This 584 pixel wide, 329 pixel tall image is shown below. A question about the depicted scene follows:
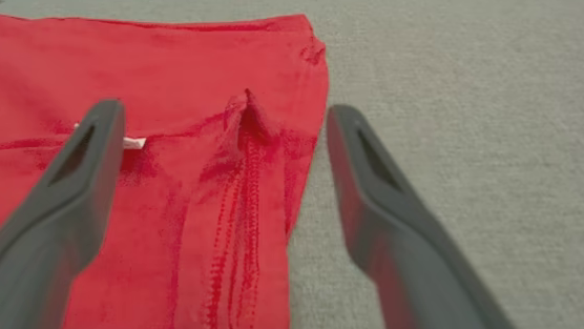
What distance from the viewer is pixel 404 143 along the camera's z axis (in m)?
0.250

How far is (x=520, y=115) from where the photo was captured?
27.1 centimetres

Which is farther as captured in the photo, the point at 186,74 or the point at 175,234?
the point at 186,74

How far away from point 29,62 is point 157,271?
0.596 feet

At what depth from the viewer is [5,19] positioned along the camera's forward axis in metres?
0.338

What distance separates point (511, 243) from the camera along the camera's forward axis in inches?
8.39

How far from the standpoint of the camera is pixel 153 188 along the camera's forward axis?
211 millimetres

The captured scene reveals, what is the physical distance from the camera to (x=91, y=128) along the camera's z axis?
0.310ft

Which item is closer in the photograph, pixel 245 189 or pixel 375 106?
pixel 245 189

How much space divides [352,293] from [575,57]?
22.0cm

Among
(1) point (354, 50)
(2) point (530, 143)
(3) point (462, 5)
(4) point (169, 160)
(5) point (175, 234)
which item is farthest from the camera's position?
(3) point (462, 5)

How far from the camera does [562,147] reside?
10.03 inches

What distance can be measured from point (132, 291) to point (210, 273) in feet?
0.107

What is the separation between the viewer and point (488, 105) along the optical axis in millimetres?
275

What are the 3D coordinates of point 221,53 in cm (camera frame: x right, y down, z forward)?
(-4.2, -6.6, 29.6)

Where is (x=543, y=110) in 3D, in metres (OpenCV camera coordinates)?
(0.127, -0.028, 0.274)

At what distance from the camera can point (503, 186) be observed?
0.769 feet

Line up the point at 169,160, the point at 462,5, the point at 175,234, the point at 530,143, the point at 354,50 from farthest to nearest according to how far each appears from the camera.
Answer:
the point at 462,5
the point at 354,50
the point at 530,143
the point at 169,160
the point at 175,234

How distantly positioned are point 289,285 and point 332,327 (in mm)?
21

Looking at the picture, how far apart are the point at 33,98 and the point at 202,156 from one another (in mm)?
119

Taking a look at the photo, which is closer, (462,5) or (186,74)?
(186,74)

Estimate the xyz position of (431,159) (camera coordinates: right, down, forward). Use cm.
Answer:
(6.2, -0.4, 24.4)

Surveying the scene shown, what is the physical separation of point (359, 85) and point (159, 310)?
16.2 centimetres
